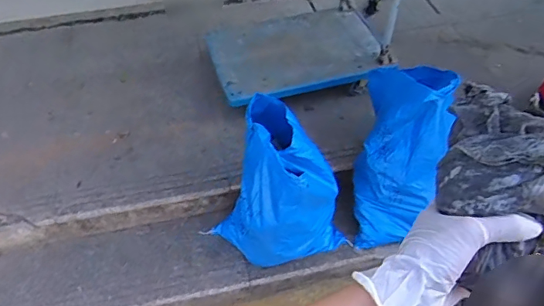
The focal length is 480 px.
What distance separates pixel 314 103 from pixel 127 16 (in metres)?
1.143

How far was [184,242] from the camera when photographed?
5.635 feet

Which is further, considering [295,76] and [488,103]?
[295,76]

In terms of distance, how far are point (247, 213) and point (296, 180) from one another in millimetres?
275

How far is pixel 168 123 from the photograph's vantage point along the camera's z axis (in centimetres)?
192.9

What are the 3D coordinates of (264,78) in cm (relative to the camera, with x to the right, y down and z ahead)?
(-3.0, -30.7, 196.0)

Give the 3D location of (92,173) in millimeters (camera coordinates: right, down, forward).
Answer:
(-658, 75, 1746)

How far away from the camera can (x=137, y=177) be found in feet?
5.694

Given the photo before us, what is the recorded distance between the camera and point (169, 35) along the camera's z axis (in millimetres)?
2278

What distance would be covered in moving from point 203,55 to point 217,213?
791 mm

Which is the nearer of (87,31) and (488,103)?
(488,103)

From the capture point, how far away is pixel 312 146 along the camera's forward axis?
1.363 meters

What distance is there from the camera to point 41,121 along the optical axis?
194.5cm

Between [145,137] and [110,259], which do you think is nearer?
[110,259]

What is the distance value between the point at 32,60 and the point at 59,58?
0.123 metres

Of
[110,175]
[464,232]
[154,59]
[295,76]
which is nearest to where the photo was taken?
[464,232]

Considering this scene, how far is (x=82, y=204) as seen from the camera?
1660 mm

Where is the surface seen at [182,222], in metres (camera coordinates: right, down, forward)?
(-0.331, 0.257, 1.770)

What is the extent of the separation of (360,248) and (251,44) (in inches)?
37.61

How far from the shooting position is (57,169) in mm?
1744

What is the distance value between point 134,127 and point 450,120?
1.180 m

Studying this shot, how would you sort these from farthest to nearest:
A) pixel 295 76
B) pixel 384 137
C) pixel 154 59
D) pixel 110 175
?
pixel 154 59
pixel 295 76
pixel 110 175
pixel 384 137

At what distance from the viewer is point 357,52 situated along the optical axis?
6.595ft
